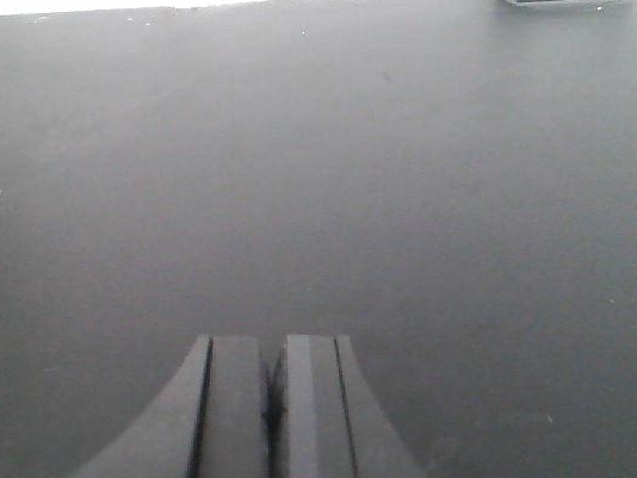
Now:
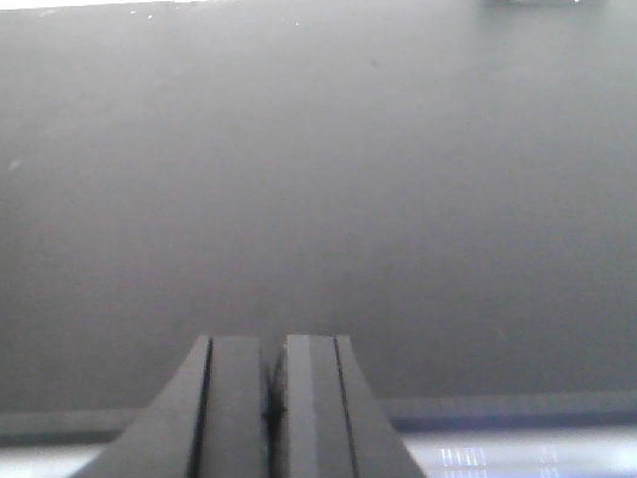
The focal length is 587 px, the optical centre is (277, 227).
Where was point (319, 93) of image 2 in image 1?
[328, 111]
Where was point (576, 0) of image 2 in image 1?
[598, 8]
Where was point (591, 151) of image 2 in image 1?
[630, 181]
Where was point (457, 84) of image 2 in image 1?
[477, 101]
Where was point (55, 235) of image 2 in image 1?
[38, 277]
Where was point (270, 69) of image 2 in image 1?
[275, 83]
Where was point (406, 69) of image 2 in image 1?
[421, 84]
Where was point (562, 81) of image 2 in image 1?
[591, 99]
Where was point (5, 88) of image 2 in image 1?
out of view
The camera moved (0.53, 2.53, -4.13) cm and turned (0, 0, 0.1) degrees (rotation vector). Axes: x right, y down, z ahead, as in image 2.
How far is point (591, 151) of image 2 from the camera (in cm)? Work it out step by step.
Same point in image 1: (630, 181)
Lens distortion: small
Corrected for the turn = (630, 181) rotated by (0, 0, -0.1) degrees = (630, 180)
Disparity in x = 630 - 591 = 39 px
Pixels from centre = 630 - 277 = 353 px
Depth = (focal length * move right - pixels from centre * move ahead) / disparity = (587 * 0.53 - 353 * (-4.13)) / 39 = (311.11 - (-1457.89)) / 39 = 1769 / 39 = 45.4 cm
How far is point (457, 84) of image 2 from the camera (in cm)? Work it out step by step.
Same point in image 1: (477, 101)
Lens distortion: small
Corrected for the turn = (477, 101) rotated by (0, 0, -0.1) degrees = (477, 101)
Disparity in x = 477 - 457 = 20 px
Pixels from centre = 477 - 277 = 200 px
Depth = (focal length * move right - pixels from centre * move ahead) / disparity = (587 * 0.53 - 200 * (-4.13)) / 20 = (311.11 - (-826)) / 20 = 1137.11 / 20 = 56.9 cm
